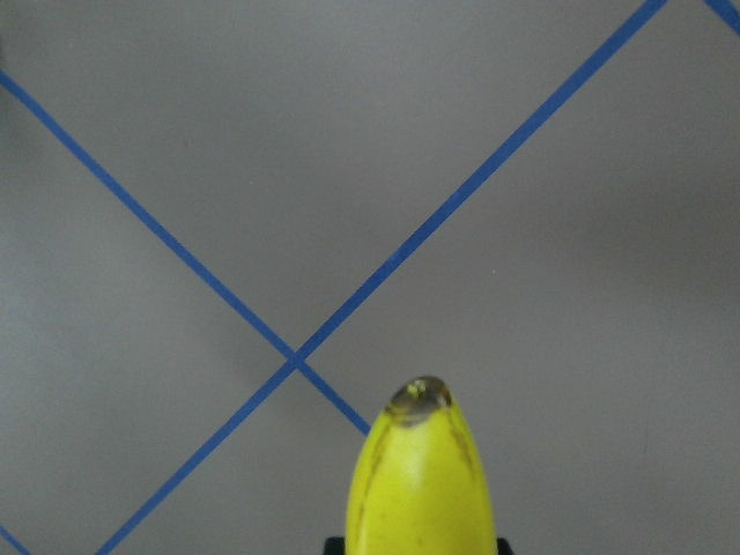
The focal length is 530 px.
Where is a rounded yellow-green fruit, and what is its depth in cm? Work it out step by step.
Position in the image: (420, 500)
Endpoints: (356, 465), (481, 465)
Apparent size = 481 - 356 = 125 px
Actual size ≈ 3.0 cm
Depth = focal length × actual size / apparent size = 530 × 3.0 / 125 = 12.7 cm
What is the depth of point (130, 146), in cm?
43.9
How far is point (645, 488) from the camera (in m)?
0.406
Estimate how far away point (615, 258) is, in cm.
37.8
